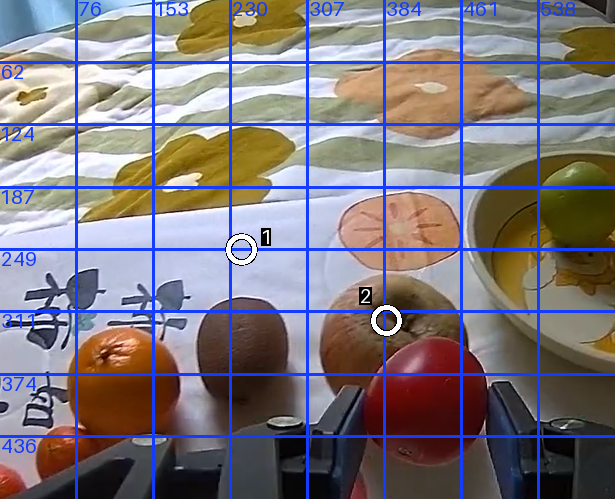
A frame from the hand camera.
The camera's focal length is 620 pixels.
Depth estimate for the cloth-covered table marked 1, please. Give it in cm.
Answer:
Somewhere near 41.0 centimetres.
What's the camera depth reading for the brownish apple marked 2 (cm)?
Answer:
The depth is 27.4 centimetres.
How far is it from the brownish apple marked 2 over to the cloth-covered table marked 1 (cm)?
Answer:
Approximately 16.0 centimetres.
